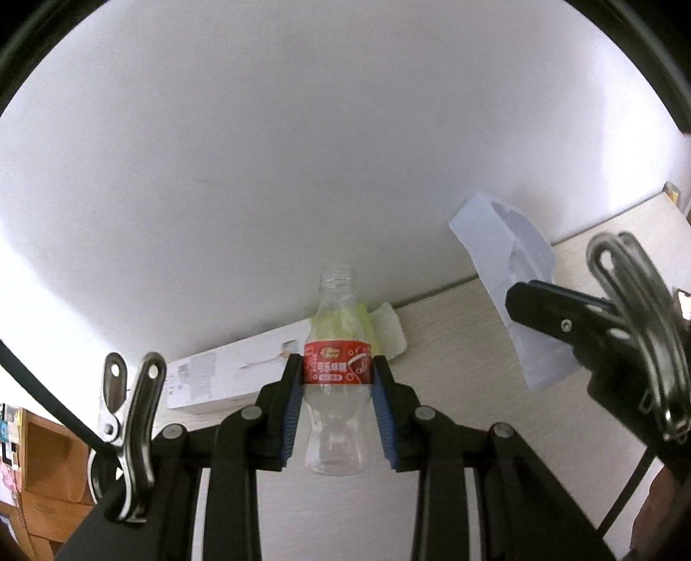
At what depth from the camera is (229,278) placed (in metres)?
0.231

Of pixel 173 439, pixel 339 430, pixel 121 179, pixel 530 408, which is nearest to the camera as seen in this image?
pixel 173 439

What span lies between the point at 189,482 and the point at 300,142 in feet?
0.613

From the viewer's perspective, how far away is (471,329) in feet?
0.881

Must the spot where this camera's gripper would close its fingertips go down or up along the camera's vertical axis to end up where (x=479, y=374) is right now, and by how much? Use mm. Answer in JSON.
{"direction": "down", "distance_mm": 51}

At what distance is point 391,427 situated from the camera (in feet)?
0.253

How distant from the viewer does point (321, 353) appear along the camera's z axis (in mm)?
115

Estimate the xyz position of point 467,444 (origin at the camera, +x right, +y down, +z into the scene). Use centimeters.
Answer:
(4.2, 4.8, 6.7)

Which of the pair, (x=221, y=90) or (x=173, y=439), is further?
(x=221, y=90)

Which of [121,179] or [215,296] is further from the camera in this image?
[215,296]

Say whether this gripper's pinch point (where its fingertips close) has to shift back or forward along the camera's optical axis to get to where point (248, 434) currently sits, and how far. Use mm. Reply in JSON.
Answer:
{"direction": "back", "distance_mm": 62}

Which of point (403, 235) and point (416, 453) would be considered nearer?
point (416, 453)

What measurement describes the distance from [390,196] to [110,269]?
0.882 ft

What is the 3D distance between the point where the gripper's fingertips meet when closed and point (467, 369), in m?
0.188

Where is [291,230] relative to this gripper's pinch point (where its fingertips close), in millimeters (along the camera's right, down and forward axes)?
(-34, -86, 77)

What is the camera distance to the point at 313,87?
127 millimetres

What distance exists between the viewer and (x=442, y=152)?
17.5cm

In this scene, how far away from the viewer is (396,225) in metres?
0.224

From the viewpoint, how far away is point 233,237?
0.200 metres

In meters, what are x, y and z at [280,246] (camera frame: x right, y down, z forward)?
(-0.045, -0.040, 0.217)

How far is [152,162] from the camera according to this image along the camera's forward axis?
0.445 ft

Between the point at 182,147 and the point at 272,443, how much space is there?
179 millimetres

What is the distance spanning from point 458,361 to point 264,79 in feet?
0.989

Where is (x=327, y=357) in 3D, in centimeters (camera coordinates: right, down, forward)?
(-0.3, 2.8, 11.3)

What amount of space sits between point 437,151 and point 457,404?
0.234 meters

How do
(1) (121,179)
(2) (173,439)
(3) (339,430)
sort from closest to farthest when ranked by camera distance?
1. (2) (173,439)
2. (3) (339,430)
3. (1) (121,179)

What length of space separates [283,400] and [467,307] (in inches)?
10.41
